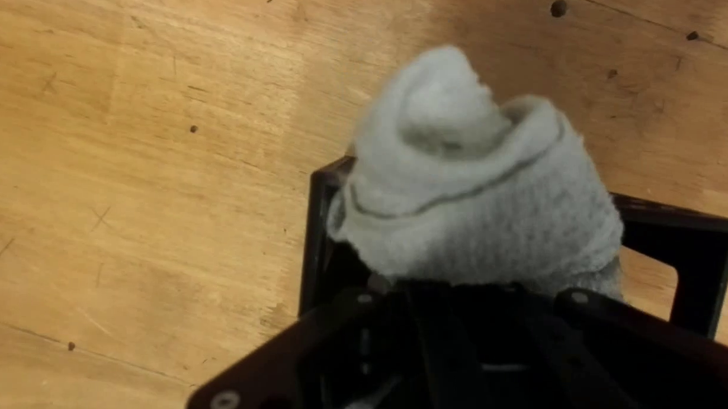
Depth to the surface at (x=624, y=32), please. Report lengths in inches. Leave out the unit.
9.9
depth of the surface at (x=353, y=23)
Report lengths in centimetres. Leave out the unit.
25.5
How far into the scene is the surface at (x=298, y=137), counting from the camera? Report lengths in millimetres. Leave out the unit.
266
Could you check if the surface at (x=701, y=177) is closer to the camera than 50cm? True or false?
True.
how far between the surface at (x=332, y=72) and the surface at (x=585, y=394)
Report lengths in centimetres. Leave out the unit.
22.2
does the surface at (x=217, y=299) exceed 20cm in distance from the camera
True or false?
True.
